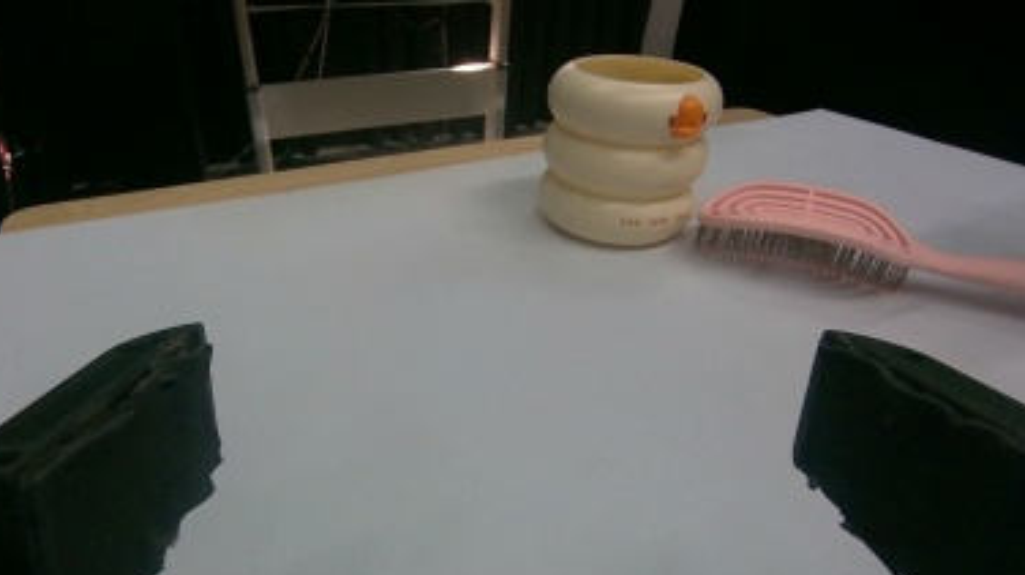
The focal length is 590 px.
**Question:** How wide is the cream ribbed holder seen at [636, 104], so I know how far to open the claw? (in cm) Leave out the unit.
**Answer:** 9.6

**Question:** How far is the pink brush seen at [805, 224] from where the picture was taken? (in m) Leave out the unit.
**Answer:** 0.337

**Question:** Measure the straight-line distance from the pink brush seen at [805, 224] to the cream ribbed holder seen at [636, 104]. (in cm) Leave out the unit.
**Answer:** 12.0

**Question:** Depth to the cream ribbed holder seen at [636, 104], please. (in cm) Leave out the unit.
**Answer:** 32.5

